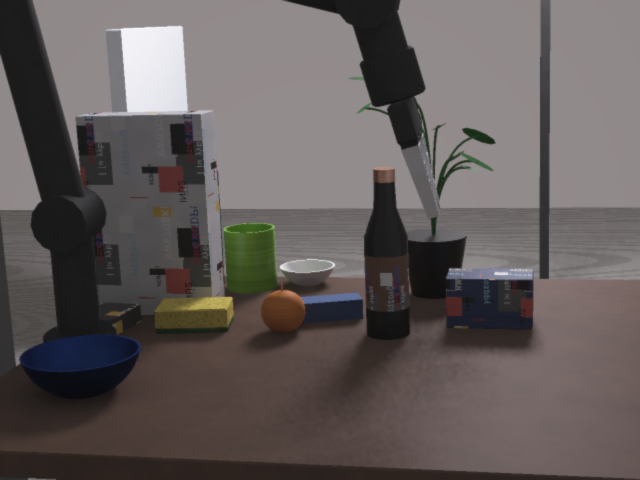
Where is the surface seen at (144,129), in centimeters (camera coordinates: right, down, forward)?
(-25.7, -16.2, 153.2)

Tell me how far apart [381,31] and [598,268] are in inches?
138.19

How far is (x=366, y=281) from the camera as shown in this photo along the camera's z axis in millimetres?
1429

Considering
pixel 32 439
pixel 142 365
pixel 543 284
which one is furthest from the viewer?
pixel 543 284

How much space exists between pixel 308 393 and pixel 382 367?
0.124 m

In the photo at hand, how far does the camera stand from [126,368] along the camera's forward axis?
4.067 ft

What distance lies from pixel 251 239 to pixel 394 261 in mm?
348

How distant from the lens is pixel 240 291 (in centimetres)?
170.1

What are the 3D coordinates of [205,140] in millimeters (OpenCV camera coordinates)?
(-167, -145, 1528)

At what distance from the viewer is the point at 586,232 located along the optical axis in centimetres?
527.3

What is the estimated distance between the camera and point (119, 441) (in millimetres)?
1114

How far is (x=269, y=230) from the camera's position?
1.696 meters

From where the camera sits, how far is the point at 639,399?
117.4 centimetres

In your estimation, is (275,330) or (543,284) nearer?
(275,330)

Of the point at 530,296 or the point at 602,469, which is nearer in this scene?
the point at 602,469

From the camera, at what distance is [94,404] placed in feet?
4.022

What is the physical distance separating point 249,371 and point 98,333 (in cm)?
21.9
